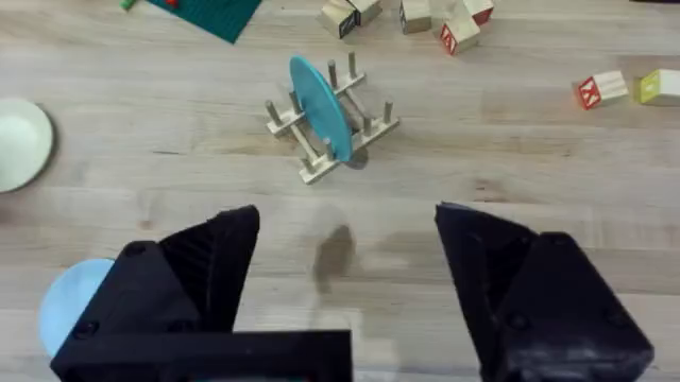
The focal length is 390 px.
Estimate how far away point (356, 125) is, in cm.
45.2
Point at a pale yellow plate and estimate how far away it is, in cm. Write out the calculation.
Location: (27, 133)
Edge pixels: (27, 101), (27, 183)
Apparent size = 183 - 101 = 82 px
Real size: about 10.2 cm
Depth = focal length * real size / apparent size = 390 * 10.2 / 82 = 48.5 cm
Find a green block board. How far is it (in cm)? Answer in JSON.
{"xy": [220, 16], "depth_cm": 48.7}
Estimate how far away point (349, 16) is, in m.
0.450
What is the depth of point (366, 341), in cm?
40.5
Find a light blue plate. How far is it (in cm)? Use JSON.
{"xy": [74, 287], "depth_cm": 42.1}
